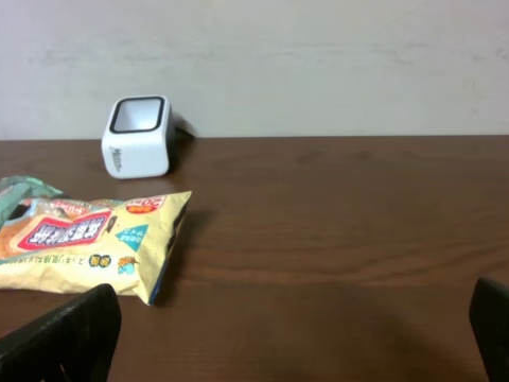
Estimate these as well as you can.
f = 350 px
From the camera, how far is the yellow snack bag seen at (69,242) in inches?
12 inches
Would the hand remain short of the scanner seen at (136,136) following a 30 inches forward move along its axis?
no
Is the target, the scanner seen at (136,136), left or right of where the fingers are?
left
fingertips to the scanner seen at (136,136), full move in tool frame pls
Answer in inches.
left by 8 inches, then down by 2 inches, then forward by 15 inches
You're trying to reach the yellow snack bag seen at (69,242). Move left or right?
left
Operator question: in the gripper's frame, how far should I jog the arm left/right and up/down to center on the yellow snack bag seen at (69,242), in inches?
left by 8 inches, then down by 4 inches
